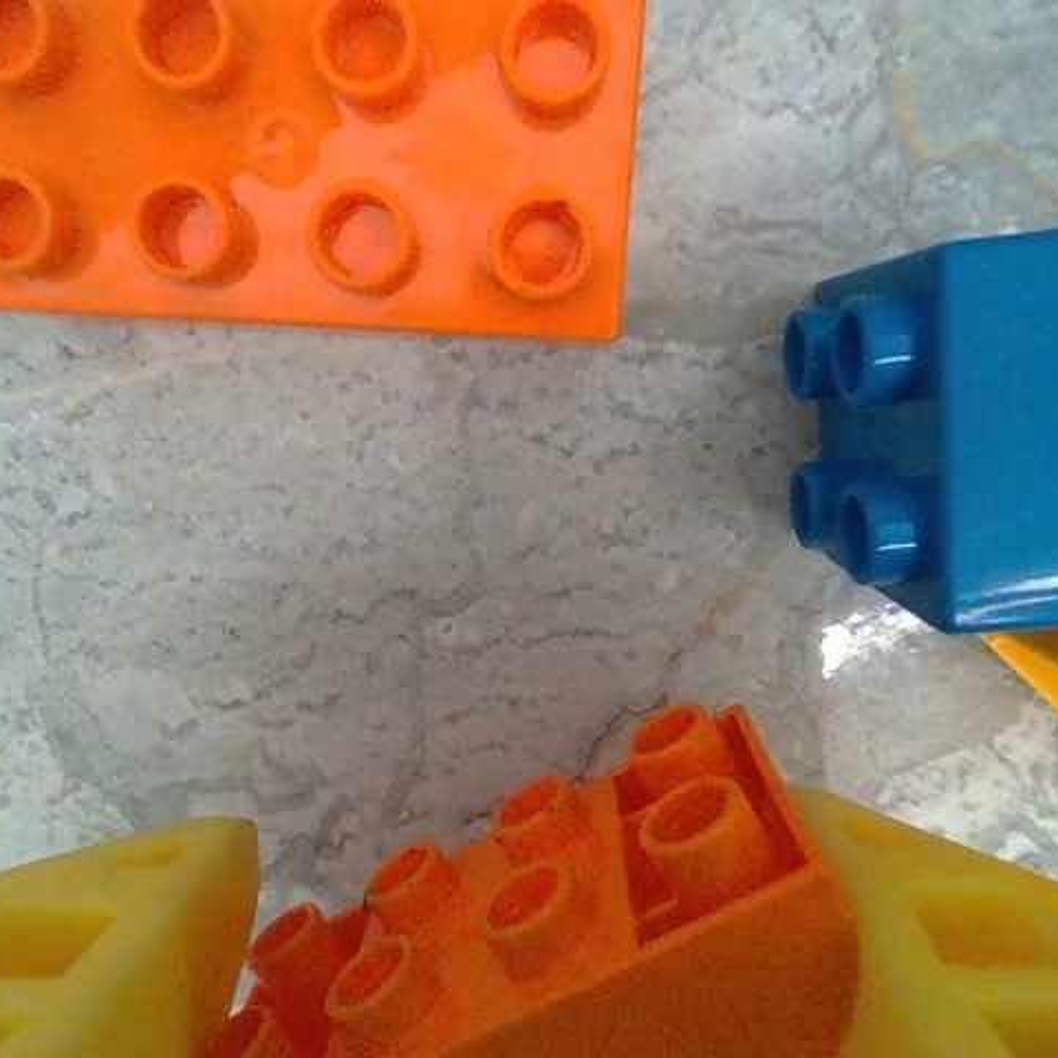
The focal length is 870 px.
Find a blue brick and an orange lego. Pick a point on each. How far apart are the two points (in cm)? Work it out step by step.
Blue brick: pixel (986, 375), depth ≈ 6.6 cm
Orange lego: pixel (340, 164), depth ≈ 7.8 cm
Difference across the image ≈ 5.6 cm
Depth difference = 7.8 − 6.6 = 1.2 cm
Straight-line distance = √(difference across the image² + depth difference²) = √(5.6² + 1.2²) = 5.7 cm
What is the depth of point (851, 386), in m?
0.076
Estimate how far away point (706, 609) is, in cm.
10.3
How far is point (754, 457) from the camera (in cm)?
9.9
